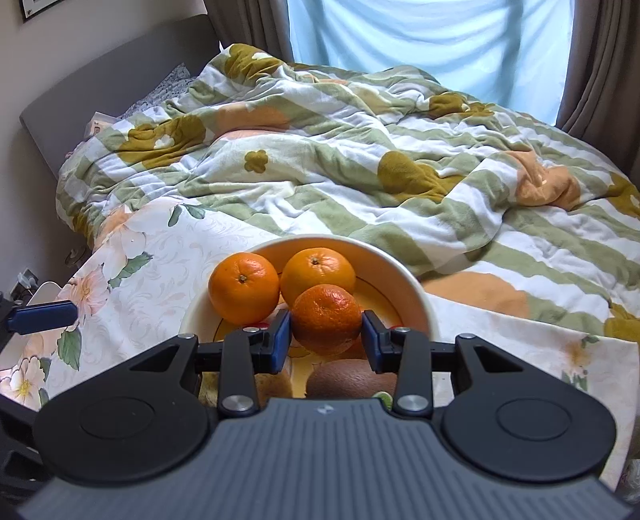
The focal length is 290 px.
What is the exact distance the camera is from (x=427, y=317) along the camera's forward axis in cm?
19.9

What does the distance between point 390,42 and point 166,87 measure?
1.020 meters

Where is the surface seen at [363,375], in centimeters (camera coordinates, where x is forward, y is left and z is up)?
(16.8, -2.4, -7.9)

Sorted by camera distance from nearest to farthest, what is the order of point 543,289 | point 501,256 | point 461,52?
1. point 543,289
2. point 501,256
3. point 461,52

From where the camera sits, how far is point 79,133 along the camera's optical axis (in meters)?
0.816

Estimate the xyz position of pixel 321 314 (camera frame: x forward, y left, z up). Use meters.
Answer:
(0.126, 0.001, -0.029)

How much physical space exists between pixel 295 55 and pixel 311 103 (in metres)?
0.763

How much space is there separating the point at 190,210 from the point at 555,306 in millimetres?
547

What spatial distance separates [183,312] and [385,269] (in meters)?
0.192

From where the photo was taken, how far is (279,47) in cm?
119.5

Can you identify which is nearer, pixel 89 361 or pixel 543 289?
pixel 89 361

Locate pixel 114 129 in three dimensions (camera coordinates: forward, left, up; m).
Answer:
(0.782, 0.721, 0.400)

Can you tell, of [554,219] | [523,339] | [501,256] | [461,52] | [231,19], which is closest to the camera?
[523,339]

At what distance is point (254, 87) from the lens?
2.804 ft

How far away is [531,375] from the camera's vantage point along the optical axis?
0.057 meters

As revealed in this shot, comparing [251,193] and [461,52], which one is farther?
[461,52]

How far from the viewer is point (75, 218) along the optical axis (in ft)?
2.477

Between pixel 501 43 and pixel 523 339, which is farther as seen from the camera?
pixel 501 43

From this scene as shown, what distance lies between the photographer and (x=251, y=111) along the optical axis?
0.782 metres

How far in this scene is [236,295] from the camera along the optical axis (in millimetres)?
207

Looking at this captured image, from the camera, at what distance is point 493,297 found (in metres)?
0.377

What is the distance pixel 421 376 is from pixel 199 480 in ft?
0.185

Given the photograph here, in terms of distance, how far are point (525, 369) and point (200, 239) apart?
1.078 ft
